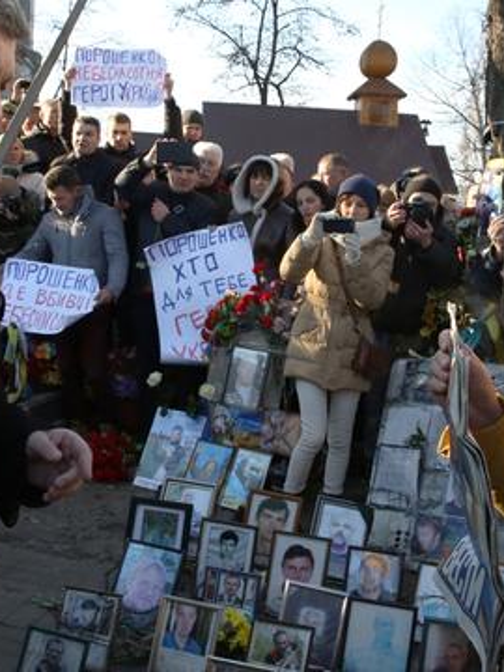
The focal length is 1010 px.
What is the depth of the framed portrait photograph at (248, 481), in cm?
551.6
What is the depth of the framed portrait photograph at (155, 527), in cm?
443.0
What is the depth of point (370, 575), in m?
4.340
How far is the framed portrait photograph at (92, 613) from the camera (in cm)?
380.9
